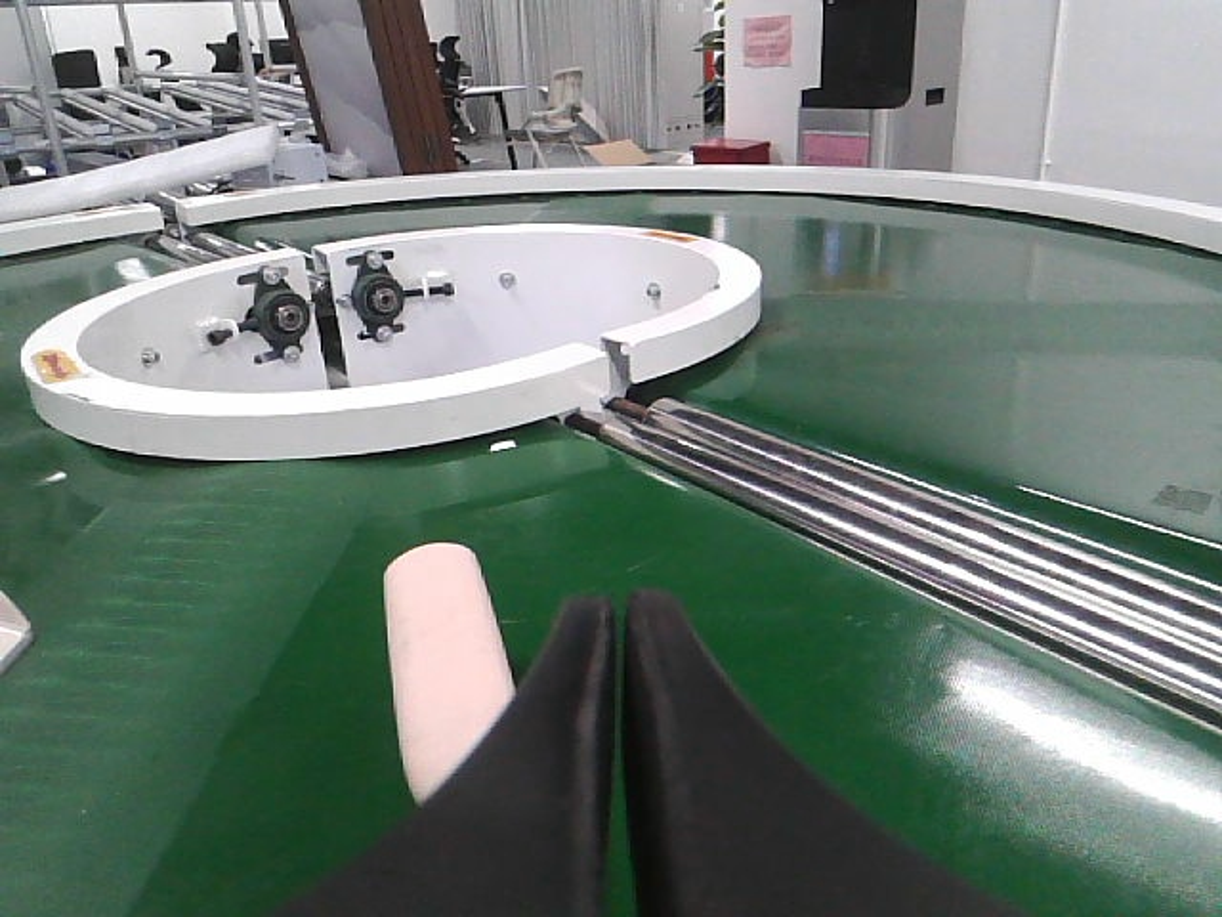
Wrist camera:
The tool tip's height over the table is 17.4 cm.
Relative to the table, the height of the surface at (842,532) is 0.0 cm.
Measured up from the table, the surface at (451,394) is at 3.8 cm.
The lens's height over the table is 24.8 cm.
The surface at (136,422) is 3.0 cm above the table.
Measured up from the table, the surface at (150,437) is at 2.1 cm.
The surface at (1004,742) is 0.0 cm above the table.
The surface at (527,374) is 4.0 cm above the table.
